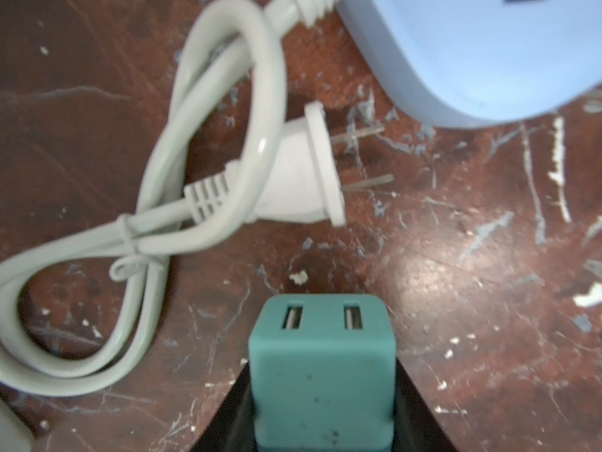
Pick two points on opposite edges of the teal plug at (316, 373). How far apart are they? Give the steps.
Real size ≈ 3.9 cm
Edge pixels: (250, 373), (395, 373)
Size in the image = 395 - 250 = 145 px
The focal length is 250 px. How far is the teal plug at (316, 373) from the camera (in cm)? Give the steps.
Depth = focal length × real size / size in the image = 250 × 3.9 / 145 = 6.7 cm
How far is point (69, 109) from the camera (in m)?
0.079
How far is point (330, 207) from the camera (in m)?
0.067
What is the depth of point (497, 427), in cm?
10.9
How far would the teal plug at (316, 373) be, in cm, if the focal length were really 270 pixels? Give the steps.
Depth = focal length × real size / size in the image = 270 × 3.9 / 145 = 7.3 cm
